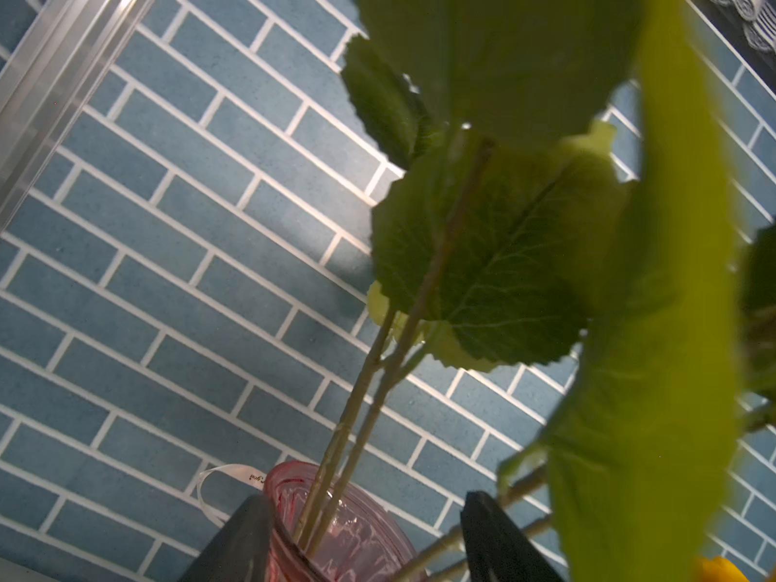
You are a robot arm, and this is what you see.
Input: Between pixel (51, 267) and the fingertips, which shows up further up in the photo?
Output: pixel (51, 267)
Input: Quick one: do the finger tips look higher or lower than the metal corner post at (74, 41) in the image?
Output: lower
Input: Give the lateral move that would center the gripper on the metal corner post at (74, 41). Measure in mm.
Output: 231 mm left
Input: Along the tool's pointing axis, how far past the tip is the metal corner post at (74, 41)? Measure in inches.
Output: 10.2 in
